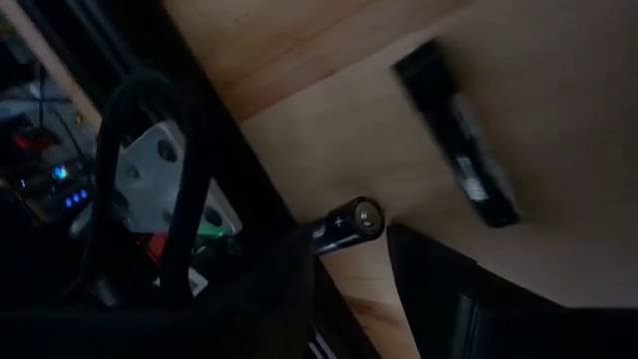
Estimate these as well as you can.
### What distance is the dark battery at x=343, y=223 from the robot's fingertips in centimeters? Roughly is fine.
1

